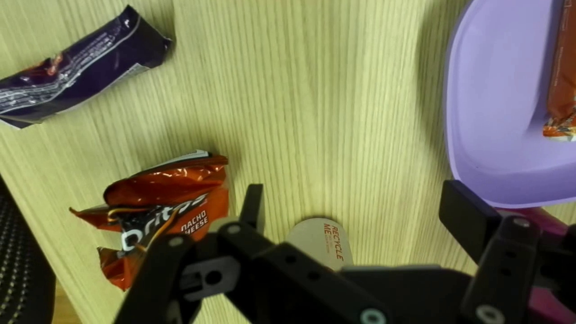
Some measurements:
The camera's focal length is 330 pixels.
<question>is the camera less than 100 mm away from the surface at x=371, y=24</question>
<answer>No</answer>
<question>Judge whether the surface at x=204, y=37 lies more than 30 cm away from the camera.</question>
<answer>No</answer>
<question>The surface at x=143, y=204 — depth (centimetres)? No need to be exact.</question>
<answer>That's 21 cm.</answer>
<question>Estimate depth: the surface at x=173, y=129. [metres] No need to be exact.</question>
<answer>About 0.26 m.</answer>
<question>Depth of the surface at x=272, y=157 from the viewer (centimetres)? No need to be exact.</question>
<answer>Depth: 27 cm.</answer>
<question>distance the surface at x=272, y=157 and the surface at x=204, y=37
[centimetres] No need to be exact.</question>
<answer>It comes to 10 cm.</answer>
